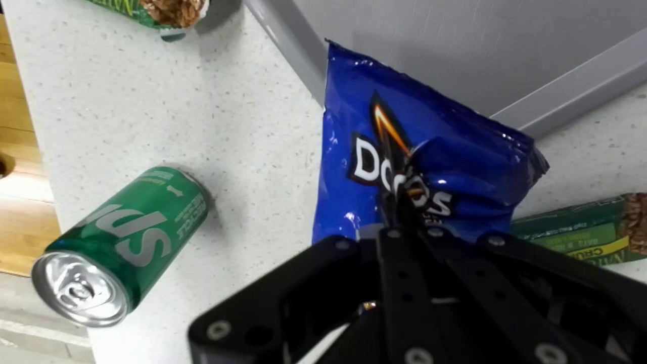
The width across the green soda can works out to 53 mm.
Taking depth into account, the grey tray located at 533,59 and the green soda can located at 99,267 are 260 mm apart.
